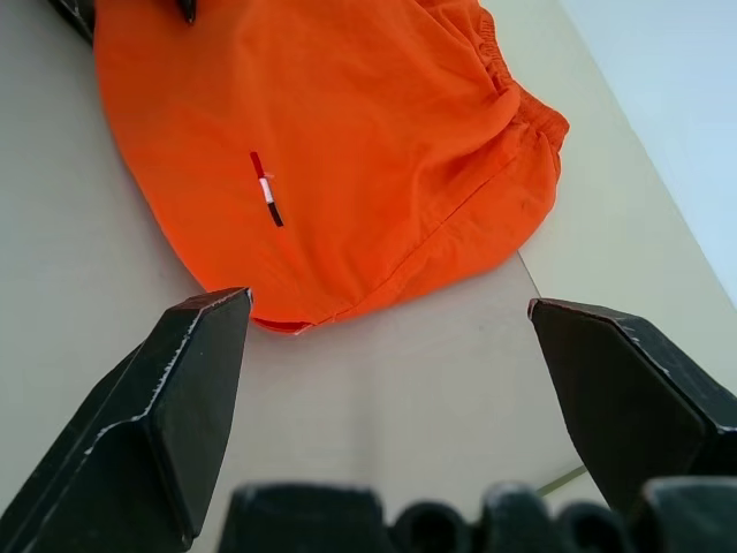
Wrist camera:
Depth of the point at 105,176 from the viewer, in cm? 19.9cm
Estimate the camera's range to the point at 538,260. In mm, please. 346mm
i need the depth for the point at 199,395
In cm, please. 6.9cm
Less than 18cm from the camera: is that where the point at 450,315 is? no
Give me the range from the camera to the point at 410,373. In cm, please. 24.7cm
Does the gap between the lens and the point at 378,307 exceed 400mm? no
